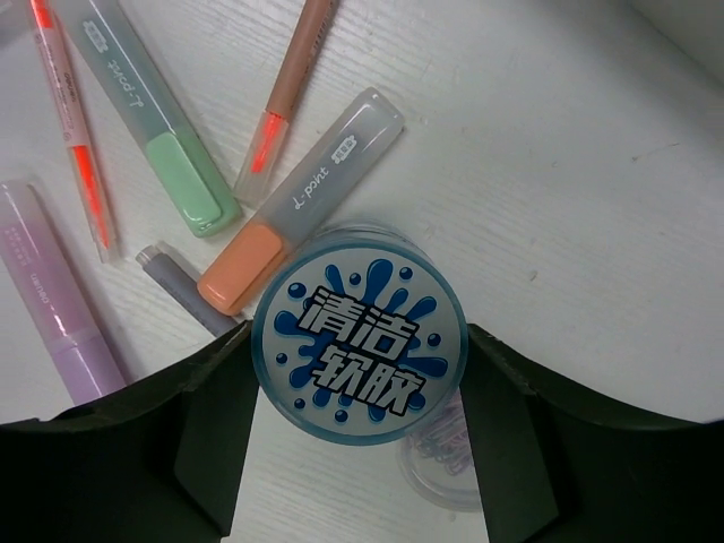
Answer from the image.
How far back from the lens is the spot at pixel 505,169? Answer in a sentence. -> The spot at pixel 505,169 appears at a camera distance of 0.198 meters.
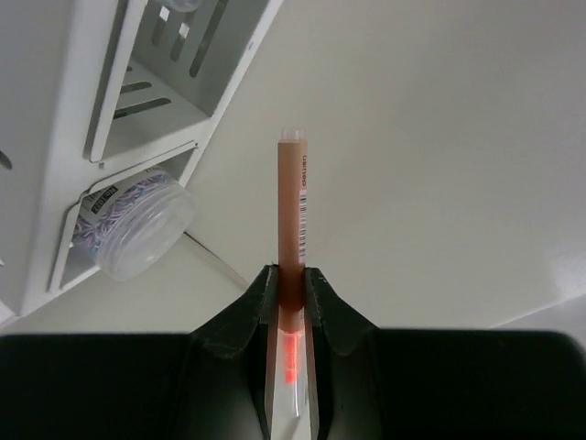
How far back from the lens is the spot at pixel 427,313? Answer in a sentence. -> The spot at pixel 427,313 appears at a camera distance of 0.561 meters.
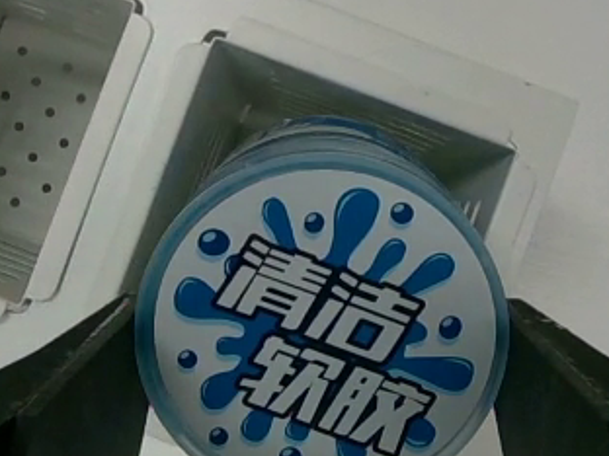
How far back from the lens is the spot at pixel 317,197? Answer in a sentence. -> The spot at pixel 317,197 appears at a camera distance of 0.121 meters.
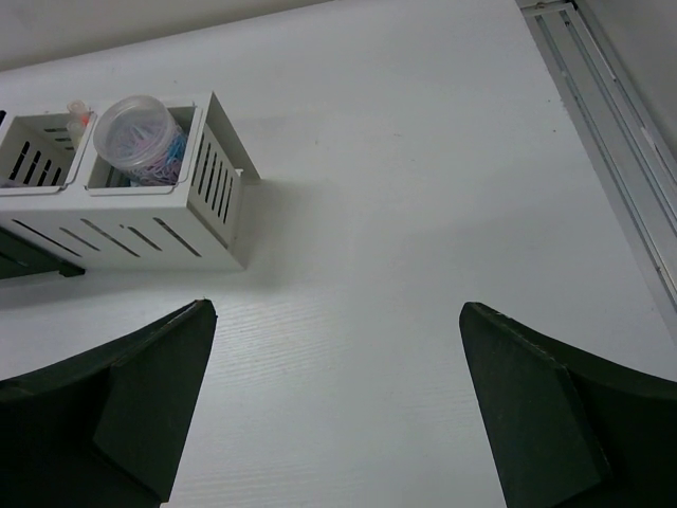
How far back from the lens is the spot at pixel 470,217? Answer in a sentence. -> The spot at pixel 470,217 appears at a camera distance of 0.396 meters.
